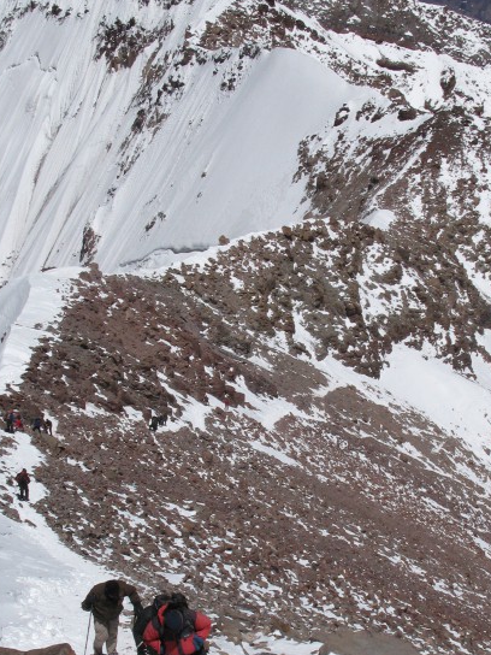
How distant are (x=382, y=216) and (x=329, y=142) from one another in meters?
9.89

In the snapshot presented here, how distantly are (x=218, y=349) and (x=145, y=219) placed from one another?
106 feet

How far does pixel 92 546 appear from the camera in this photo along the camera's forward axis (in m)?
13.8

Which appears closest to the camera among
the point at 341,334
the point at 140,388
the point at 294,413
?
the point at 140,388

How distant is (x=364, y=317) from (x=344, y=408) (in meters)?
6.56

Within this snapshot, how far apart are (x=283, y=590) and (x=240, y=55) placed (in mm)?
52833

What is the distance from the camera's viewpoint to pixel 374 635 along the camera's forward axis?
12796 mm

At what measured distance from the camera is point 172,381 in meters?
21.7

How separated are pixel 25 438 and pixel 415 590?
8.06 metres

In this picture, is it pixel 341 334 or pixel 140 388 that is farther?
pixel 341 334

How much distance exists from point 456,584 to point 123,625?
9274mm

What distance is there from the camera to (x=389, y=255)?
36.1 meters

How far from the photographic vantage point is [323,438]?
23.7 m

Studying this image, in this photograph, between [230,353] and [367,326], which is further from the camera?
[367,326]

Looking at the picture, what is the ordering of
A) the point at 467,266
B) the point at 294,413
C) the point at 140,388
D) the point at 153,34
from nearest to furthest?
the point at 140,388 < the point at 294,413 < the point at 467,266 < the point at 153,34

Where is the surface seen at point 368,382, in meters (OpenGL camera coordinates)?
(4.26, -1.89, -30.48)

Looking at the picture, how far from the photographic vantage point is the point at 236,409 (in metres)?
22.5

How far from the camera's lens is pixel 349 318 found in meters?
32.2

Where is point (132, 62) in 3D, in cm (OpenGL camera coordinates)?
(-971, 2288, -7962)

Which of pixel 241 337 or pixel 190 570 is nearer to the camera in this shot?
pixel 190 570

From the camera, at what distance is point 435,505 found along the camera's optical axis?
22820 mm

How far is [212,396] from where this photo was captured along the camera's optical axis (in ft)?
73.3

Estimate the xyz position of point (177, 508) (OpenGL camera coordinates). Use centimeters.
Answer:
(-125, -334, -1619)
